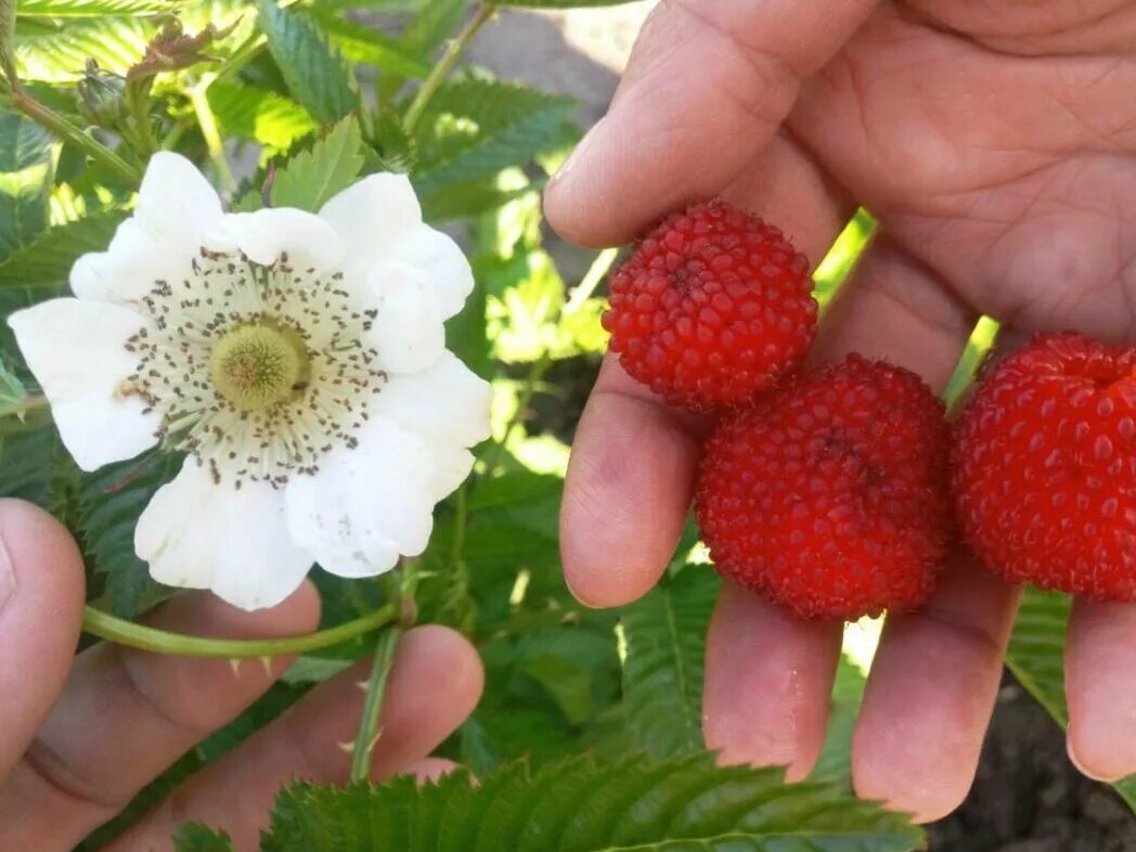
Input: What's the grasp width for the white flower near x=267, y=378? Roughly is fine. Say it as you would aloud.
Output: Five centimetres
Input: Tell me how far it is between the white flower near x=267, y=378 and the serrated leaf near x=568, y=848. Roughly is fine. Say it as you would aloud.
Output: Seven centimetres
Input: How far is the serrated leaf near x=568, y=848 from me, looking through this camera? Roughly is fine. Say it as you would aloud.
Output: Twenty-one centimetres
